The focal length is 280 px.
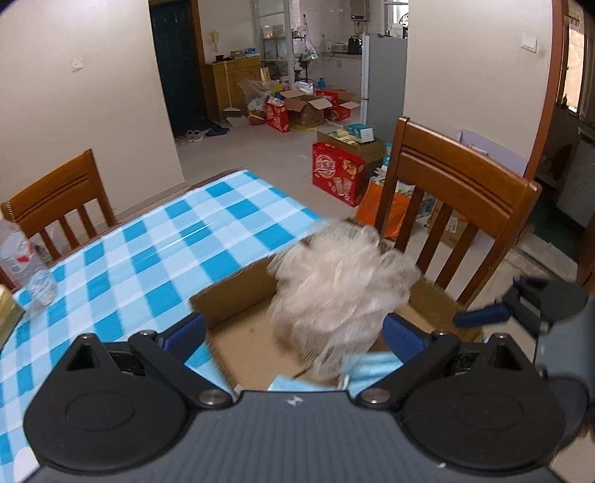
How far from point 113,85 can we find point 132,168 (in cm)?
67.4

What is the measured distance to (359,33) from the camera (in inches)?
144.27

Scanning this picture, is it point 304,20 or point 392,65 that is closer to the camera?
point 392,65

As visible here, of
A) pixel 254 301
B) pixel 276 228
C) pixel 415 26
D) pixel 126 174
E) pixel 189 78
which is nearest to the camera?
pixel 254 301

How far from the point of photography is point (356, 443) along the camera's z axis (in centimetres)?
4.5

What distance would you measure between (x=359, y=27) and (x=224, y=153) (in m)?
3.58

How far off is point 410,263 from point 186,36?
417.4 centimetres

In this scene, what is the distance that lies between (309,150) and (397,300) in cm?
255.9

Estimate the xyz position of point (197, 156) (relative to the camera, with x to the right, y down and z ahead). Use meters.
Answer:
(-1.029, -0.992, 2.694)

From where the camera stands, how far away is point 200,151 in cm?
279.7

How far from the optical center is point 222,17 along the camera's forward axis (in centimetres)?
279.4

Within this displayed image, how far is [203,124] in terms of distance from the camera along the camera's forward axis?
3.46 metres

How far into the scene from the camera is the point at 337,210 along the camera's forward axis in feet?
6.11

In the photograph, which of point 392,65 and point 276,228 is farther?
point 392,65

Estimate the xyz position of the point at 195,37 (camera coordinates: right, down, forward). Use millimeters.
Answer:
(-1366, -2922, 2788)

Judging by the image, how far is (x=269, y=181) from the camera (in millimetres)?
2180

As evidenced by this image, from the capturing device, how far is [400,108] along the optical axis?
175.2 cm

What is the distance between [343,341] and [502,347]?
0.651 feet

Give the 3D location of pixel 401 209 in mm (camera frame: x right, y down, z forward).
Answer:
(627, -235, 1526)

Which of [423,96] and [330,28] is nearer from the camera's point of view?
[423,96]

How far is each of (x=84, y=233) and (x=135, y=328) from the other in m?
1.92

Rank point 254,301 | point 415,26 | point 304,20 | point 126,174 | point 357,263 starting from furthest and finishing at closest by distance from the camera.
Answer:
point 304,20
point 126,174
point 415,26
point 254,301
point 357,263

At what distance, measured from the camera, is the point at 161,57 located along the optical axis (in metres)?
2.73
